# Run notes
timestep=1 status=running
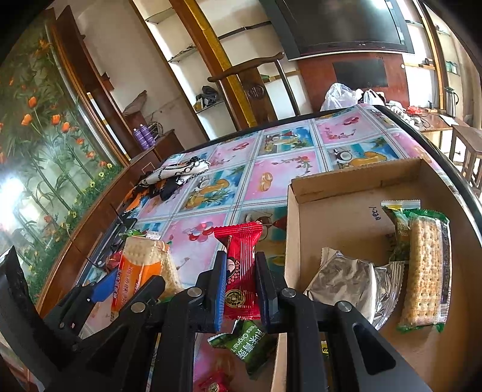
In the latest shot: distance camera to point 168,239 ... 31.5 cm
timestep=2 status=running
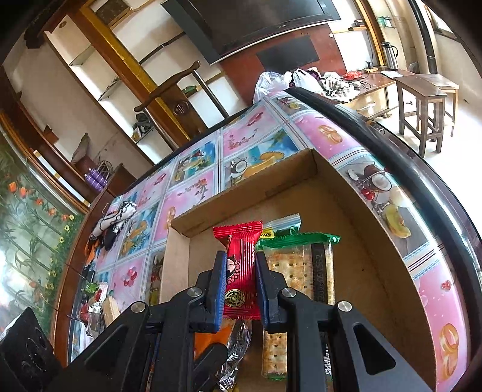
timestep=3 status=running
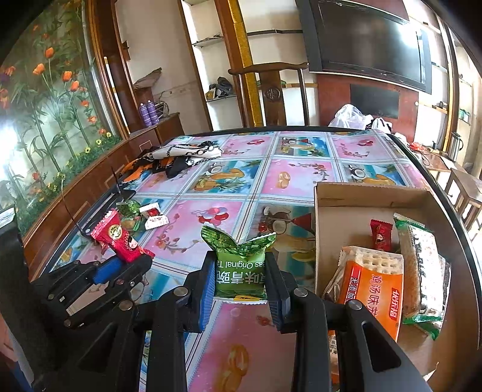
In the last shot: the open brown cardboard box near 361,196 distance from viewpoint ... 22.0 cm
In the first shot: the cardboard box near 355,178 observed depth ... 20.2 cm
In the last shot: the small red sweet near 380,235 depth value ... 16.4 cm
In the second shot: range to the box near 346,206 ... 15.2 cm
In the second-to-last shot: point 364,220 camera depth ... 12.2 cm
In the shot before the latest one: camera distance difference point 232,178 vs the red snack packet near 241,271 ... 18.9 cm
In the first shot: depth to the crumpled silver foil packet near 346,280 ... 12.4 cm
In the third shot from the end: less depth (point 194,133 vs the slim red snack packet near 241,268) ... the slim red snack packet near 241,268
